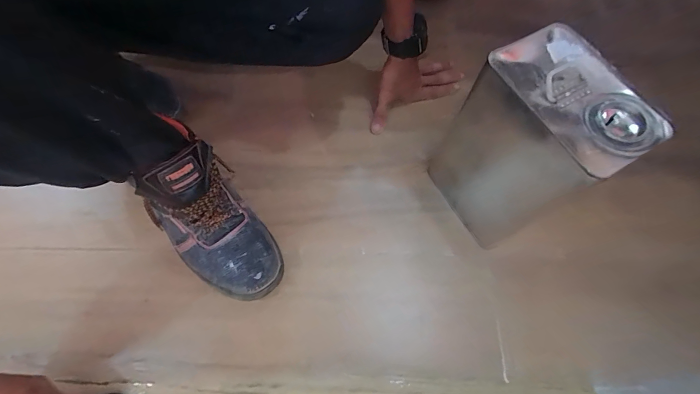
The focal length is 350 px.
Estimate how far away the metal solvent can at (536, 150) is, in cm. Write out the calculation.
Edges: (436, 188), (617, 71)
Real size ≈ 27.7 cm
Size in the image = sqrt((617 - 436)^2 + (188 - 71)^2) = 216 px
Depth = focal length * real size / size in the image = 350 * 27.7 / 216 = 44.9 cm
